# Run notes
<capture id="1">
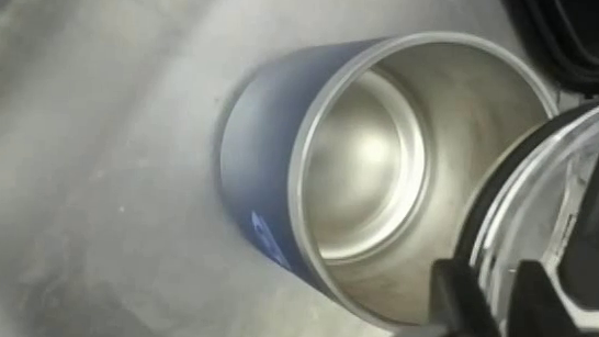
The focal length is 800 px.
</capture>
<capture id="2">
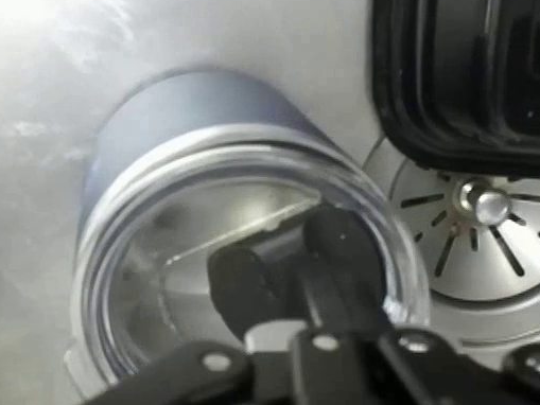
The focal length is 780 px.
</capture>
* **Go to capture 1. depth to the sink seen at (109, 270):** 31.2 centimetres.
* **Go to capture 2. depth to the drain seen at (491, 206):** 32.7 centimetres.
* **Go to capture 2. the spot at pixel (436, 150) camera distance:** 30.1 centimetres.
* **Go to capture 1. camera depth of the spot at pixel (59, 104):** 30.0 centimetres.
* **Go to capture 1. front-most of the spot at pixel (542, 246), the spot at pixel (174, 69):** The spot at pixel (542, 246).
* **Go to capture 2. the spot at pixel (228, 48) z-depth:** 28.8 centimetres.
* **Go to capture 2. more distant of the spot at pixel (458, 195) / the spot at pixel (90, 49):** The spot at pixel (458, 195).
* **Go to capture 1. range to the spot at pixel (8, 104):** 29.5 centimetres.
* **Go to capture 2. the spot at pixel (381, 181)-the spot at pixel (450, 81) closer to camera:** The spot at pixel (450, 81).
